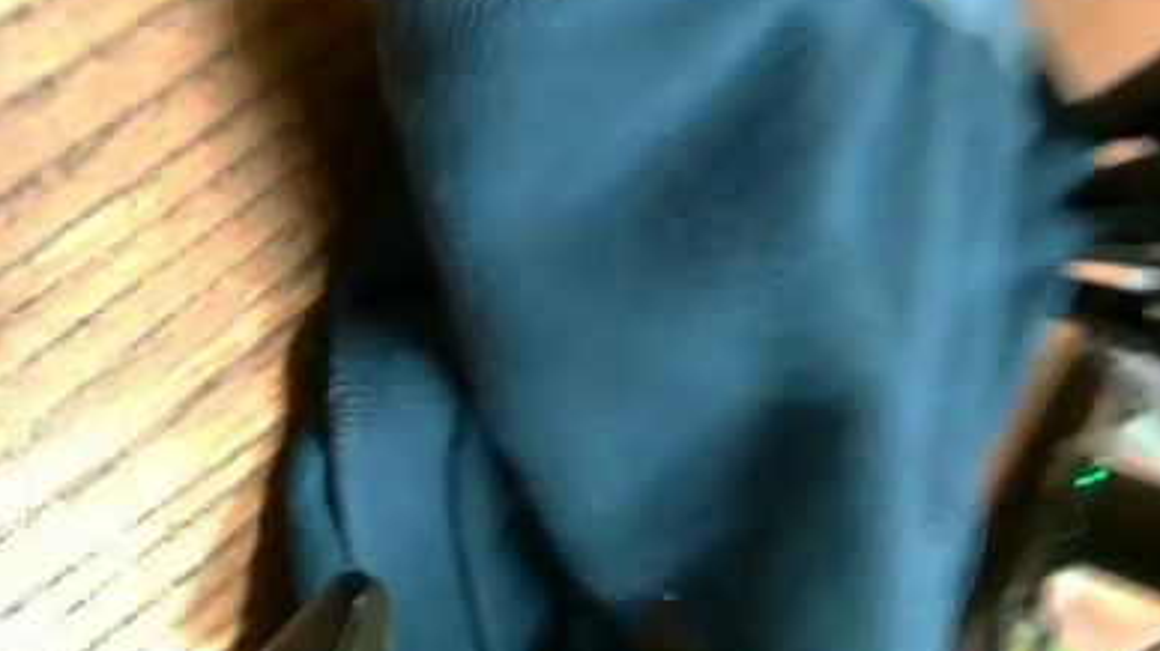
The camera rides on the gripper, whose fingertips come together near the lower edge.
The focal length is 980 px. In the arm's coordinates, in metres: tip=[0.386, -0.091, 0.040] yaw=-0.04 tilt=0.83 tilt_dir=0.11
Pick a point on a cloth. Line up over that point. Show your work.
Cloth: at (704, 294)
Going straight down, the gripper lands at: (222, 440)
Error right in the image ~ 0.057 m
Error up in the image ~ 0.014 m
Image right, in the arm's axes = (cos(yaw), sin(yaw)) = (cos(-0.04), sin(-0.04)) = (0.999, -0.040)
Image up, in the arm's axes = (-sin(yaw), cos(yaw)) = (0.040, 0.999)
Move = error right * image right + error up * image up = 0.057 * (0.999, -0.040) + 0.014 * (0.040, 0.999) = (0.058, 0.012) m
Target = tip + move = (0.386, -0.091) + (0.058, 0.012) = (0.444, -0.079) m
Length of the move = sqrt(0.058**2 + 0.012**2) = 0.059 m
Lined up already (within 0.02 m)? 0.059 >= 0.02, so no
